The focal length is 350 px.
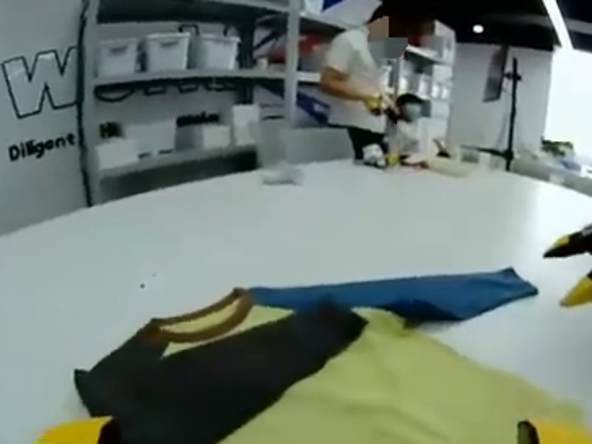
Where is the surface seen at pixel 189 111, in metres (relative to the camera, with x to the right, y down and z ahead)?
(-0.890, -0.936, 2.698)

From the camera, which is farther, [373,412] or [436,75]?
[436,75]

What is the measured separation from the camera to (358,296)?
0.441 metres

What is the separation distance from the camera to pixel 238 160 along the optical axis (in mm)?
3109

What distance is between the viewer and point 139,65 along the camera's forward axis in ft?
6.251

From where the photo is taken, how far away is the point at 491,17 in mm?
4030

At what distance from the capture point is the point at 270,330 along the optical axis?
1.214ft

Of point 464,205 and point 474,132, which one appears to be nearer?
point 464,205

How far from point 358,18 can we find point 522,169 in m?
2.617

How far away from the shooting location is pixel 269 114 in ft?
10.157

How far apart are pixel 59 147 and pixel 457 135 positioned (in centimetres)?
501.7

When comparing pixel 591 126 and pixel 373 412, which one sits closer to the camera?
pixel 373 412

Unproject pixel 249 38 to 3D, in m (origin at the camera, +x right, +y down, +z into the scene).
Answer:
(-0.452, -1.712, 2.870)

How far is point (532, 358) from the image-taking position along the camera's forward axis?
0.308 m

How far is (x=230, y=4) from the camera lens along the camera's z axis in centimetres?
210.9

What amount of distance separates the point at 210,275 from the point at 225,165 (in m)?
2.631

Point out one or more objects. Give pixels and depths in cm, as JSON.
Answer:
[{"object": "white table", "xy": [41, 288], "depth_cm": 46.0}, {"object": "black sleeve", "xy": [205, 379], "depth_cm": 29.6}, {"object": "person", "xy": [360, 77], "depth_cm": 168.7}]

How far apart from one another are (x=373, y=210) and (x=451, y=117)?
15.804 ft
